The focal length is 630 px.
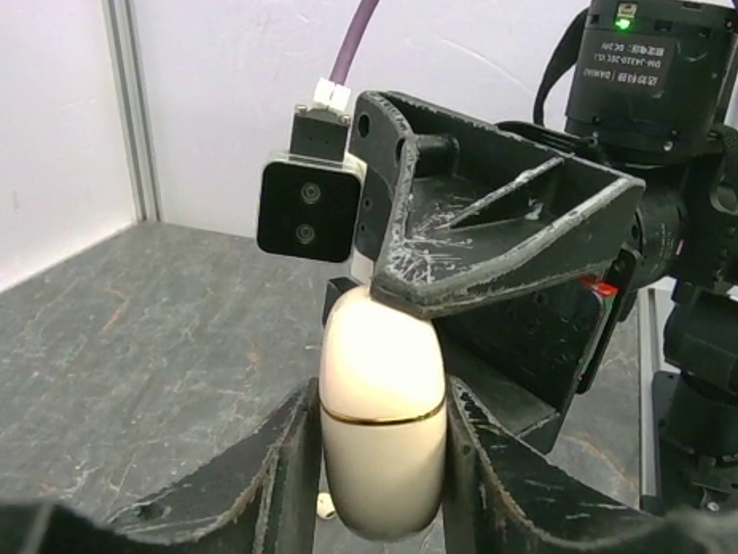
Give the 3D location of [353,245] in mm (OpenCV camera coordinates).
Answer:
(-7, -13, 266)

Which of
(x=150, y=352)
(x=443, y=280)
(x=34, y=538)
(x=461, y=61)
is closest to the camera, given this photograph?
(x=34, y=538)

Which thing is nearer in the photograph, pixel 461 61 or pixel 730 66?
pixel 730 66

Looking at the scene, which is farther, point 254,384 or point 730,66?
point 254,384

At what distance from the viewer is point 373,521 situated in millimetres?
119

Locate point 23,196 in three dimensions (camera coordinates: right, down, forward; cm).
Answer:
(-42.5, -9.8, 78.4)

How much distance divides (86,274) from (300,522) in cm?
75.7

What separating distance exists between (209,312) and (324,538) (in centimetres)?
34.5

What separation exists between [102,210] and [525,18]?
62.4 centimetres

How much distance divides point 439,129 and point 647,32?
0.294 feet

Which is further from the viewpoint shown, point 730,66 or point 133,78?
point 133,78

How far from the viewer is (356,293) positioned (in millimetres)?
127

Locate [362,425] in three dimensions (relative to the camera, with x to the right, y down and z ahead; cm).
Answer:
(-0.1, 2.8, 11.4)

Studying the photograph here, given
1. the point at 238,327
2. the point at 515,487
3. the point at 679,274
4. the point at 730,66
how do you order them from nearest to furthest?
the point at 515,487
the point at 730,66
the point at 679,274
the point at 238,327

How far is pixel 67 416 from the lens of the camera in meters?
0.53

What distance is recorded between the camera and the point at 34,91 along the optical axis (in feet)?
2.54

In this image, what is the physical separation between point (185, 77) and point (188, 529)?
0.90m

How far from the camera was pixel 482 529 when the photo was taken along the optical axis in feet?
0.27

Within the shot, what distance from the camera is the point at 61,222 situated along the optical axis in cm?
84.7

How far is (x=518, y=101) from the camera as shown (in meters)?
0.73

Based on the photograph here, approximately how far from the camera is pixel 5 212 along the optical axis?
763 millimetres

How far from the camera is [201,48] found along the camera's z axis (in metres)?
0.86

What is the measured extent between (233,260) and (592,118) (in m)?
0.64
